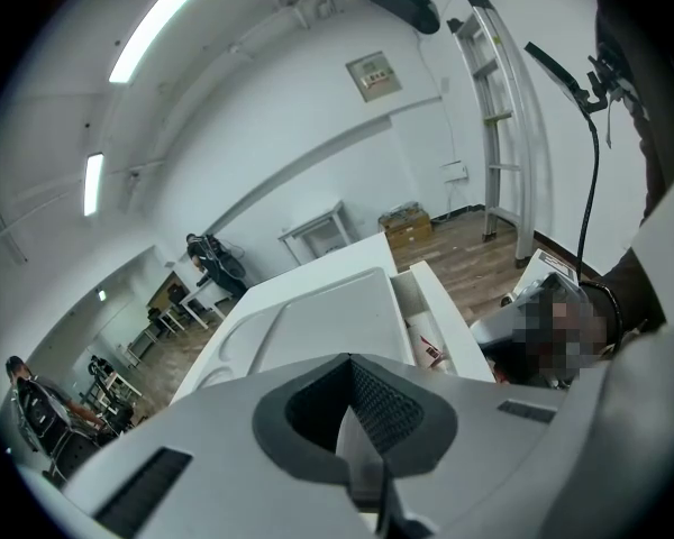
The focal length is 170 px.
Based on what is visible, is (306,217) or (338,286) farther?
(306,217)

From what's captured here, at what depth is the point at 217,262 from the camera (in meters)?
2.127

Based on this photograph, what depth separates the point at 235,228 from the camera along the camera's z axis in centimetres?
262.4

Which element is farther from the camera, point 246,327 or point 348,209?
point 348,209

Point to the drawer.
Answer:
[447,323]

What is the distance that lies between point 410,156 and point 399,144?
19.6 cm

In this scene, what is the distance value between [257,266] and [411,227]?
2.638m

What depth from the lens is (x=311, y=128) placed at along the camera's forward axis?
1654 mm

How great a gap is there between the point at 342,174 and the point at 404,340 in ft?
7.449

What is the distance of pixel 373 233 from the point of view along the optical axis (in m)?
2.356

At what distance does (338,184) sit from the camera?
6.805ft

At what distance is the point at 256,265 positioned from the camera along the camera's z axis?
2.989 metres

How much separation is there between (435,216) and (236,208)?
2.929 m

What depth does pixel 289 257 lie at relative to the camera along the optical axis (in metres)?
2.798

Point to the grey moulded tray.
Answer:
(322, 323)

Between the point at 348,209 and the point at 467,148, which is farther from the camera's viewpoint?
the point at 348,209

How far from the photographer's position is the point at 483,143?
84.2 centimetres

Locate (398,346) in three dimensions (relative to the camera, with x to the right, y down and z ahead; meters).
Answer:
(0.039, 0.049, 0.099)

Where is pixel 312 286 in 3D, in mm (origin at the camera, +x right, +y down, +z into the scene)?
(-61, 44, 425)
